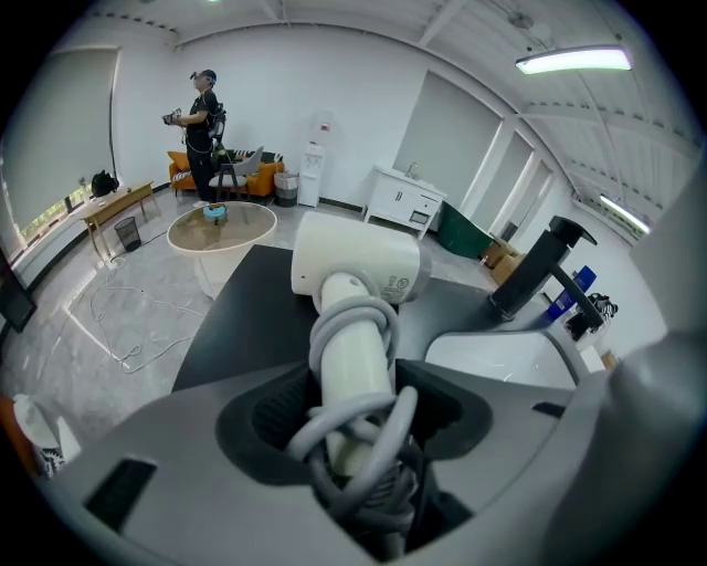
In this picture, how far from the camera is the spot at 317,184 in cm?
205
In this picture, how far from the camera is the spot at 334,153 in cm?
201
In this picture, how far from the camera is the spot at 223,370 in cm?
9
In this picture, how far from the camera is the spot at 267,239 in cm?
77
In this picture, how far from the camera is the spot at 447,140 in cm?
190
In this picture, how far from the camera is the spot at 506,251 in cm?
217
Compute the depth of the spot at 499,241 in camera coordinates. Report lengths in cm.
225
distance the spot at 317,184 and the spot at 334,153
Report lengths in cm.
54
